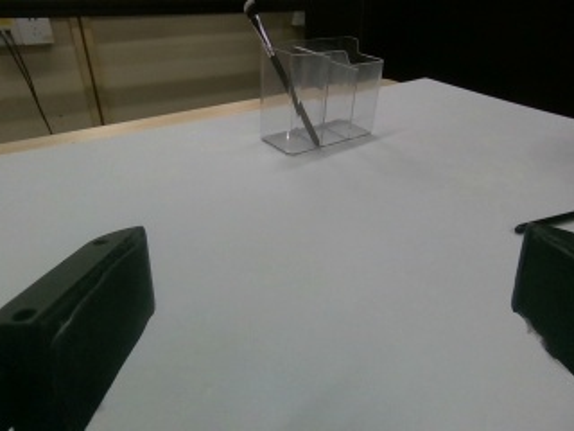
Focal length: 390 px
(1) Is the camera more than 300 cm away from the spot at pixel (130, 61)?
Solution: No.
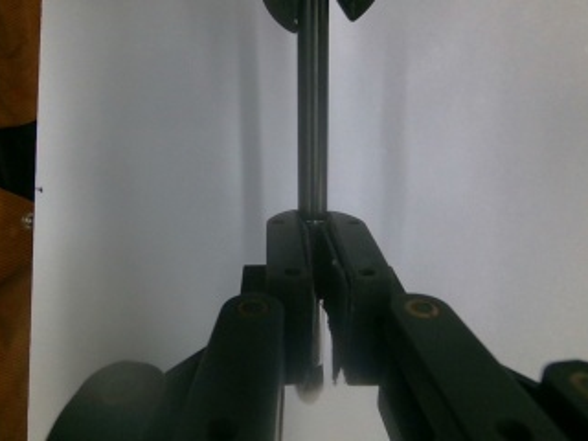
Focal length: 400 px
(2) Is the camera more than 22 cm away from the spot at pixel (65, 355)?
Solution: No.
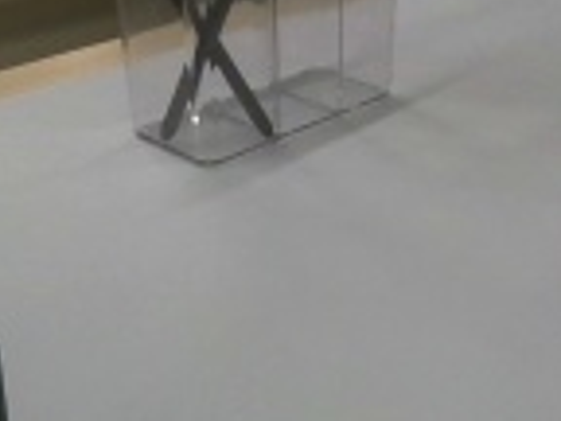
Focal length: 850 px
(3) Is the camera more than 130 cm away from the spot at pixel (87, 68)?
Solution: No.
